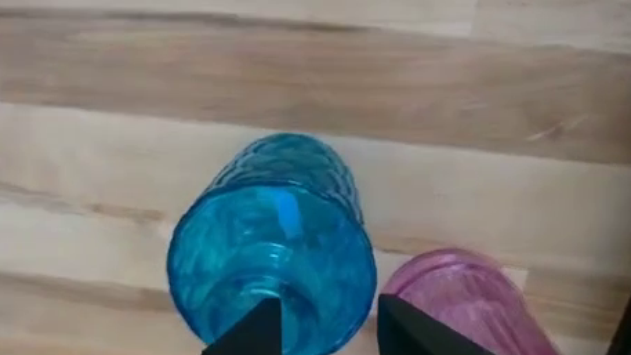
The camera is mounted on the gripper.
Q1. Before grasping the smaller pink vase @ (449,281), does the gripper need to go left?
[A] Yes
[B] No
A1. [B]

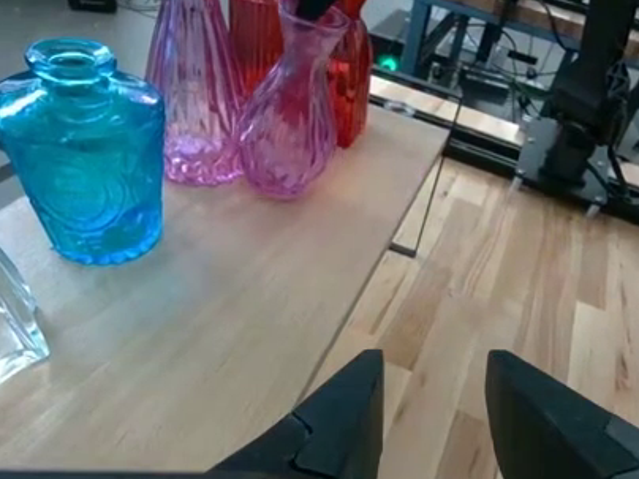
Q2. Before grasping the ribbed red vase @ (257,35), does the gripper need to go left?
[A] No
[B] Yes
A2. [B]

